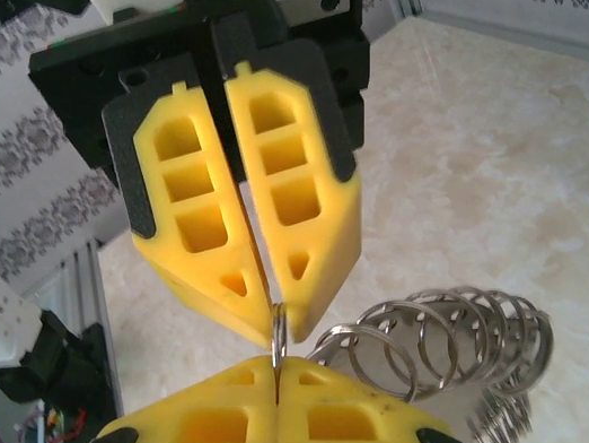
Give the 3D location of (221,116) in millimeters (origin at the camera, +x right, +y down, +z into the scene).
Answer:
(-23, -33, 140)

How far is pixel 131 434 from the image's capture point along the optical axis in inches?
2.44

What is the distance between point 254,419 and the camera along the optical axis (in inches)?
2.64

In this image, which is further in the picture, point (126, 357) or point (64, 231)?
point (64, 231)

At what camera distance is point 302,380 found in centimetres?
8.2

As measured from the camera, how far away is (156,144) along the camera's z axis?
106 mm

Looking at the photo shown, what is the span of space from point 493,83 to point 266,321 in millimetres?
607

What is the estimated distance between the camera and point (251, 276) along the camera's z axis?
9.8cm

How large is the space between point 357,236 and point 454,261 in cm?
37.9

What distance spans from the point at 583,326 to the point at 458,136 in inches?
10.79

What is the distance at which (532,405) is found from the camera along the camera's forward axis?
35.2 centimetres

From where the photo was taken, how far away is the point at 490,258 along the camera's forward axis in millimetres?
444

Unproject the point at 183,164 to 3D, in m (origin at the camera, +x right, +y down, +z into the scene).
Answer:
(-0.026, -0.014, 0.104)

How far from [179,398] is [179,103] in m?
0.07

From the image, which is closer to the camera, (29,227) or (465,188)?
(465,188)

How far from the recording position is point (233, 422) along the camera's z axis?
7.2cm

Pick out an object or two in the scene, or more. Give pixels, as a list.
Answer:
- keyring (277, 329)

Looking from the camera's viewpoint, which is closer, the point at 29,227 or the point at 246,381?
the point at 246,381
